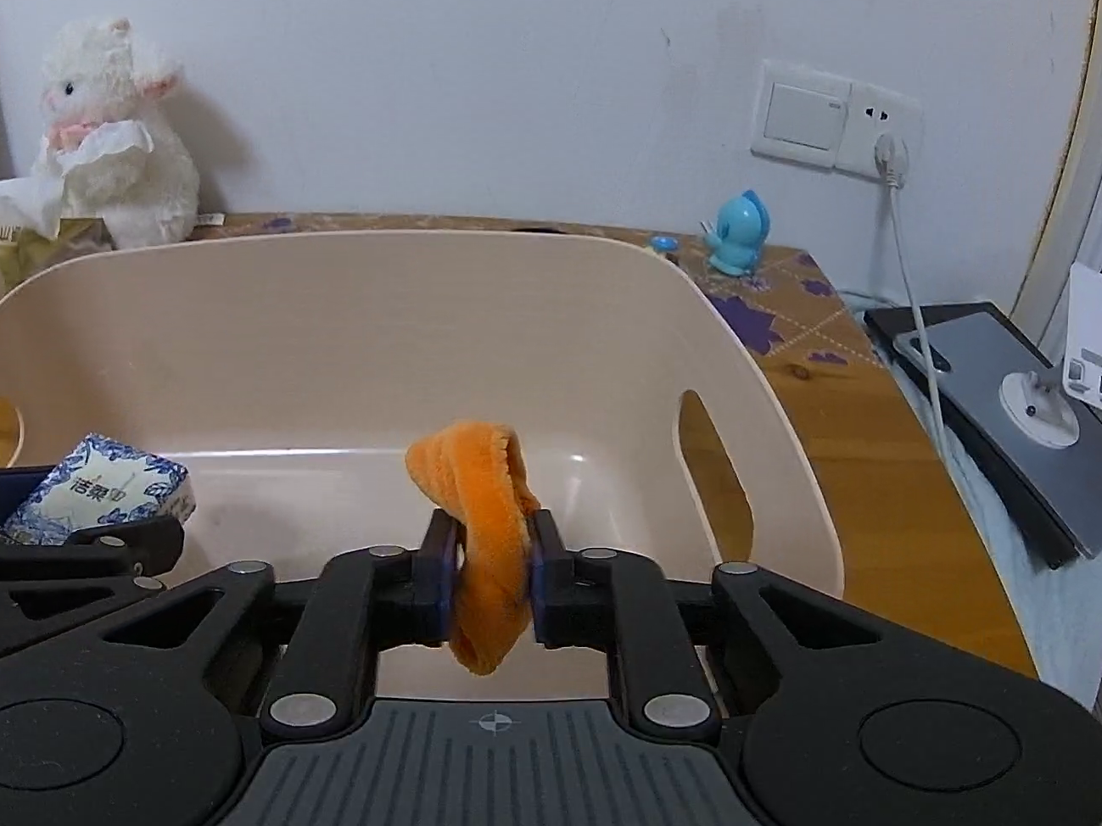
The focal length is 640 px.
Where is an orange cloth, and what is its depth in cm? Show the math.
Position in the image: (467, 466)
Opposite edges: (457, 421), (512, 645)
Size in the image = √((512 - 457)² + (645 - 421)²) = 231 px
Real size ≈ 4.7 cm
Distance from the camera = focal length × real size / size in the image = 640 × 4.7 / 231 = 13.0 cm
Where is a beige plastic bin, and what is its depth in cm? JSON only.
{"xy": [288, 367], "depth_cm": 28.5}
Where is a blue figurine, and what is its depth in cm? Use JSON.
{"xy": [735, 241], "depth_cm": 47.8}
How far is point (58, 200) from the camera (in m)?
0.38
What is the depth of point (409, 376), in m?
0.29
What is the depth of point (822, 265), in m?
0.57
